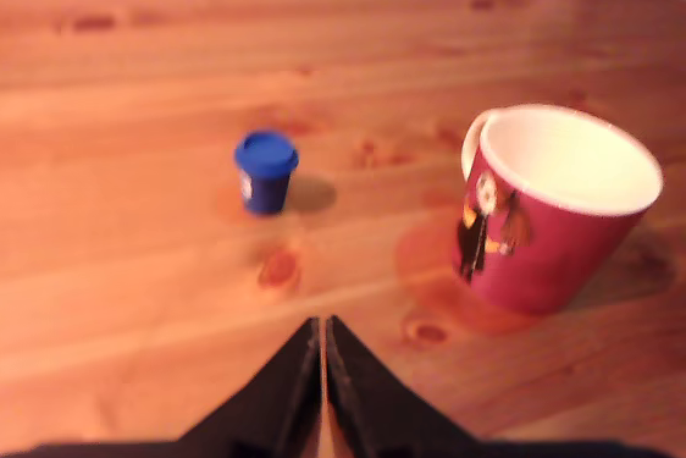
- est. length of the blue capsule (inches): 2.0
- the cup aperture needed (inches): 4.1
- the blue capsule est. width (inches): 1.1
